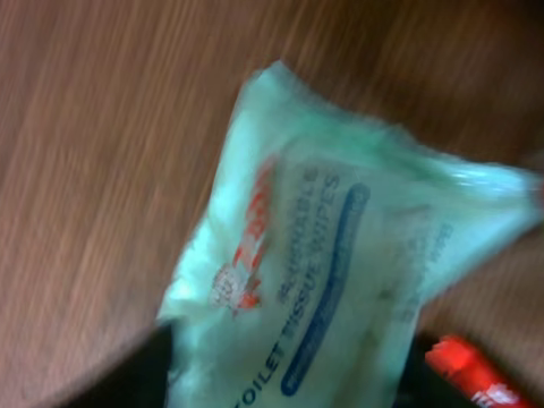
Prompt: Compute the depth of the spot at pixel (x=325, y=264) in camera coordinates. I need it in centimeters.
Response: I'd estimate 11.1 centimeters.

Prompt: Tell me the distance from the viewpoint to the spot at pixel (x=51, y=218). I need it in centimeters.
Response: 15.3 centimeters from the camera.

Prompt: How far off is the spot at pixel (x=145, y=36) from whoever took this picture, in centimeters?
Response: Roughly 14.1 centimeters from the viewpoint.

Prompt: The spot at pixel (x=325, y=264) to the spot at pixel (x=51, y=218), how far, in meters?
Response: They're about 0.116 meters apart.

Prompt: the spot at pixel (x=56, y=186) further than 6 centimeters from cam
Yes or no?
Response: Yes

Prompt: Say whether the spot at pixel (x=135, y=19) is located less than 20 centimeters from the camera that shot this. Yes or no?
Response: Yes

